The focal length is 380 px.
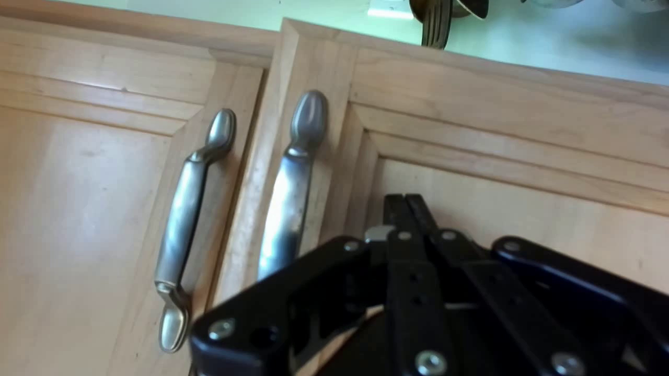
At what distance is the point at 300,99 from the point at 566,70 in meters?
0.52

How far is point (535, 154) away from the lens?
0.613 feet

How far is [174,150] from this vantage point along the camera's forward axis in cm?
21.8

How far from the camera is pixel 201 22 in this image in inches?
9.84

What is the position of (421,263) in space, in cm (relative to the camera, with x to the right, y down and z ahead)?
(2.3, 2.0, 10.4)

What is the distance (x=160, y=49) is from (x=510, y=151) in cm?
20.4

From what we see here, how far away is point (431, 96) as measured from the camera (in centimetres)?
18.8

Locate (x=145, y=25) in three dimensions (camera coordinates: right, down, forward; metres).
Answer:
(-0.124, -0.106, 0.248)

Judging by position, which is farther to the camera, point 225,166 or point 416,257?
point 225,166

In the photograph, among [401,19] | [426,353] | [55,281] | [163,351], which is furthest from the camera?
[401,19]

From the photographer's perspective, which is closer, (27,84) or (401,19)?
(27,84)

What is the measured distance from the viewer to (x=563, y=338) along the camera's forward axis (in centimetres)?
7.5

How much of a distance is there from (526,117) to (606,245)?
7.4cm

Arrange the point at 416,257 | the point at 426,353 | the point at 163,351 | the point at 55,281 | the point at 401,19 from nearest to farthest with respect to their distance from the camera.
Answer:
the point at 426,353
the point at 416,257
the point at 163,351
the point at 55,281
the point at 401,19

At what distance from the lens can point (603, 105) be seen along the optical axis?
0.18 meters

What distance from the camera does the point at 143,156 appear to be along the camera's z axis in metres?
0.22

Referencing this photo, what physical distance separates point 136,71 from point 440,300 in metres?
0.22

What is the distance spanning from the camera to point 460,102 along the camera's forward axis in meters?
0.19

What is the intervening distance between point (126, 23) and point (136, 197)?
0.12 m

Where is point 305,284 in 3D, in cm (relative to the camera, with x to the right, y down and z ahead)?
(-0.8, 2.5, 10.1)

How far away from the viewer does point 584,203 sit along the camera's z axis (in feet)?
0.62

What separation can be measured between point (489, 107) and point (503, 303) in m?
0.12
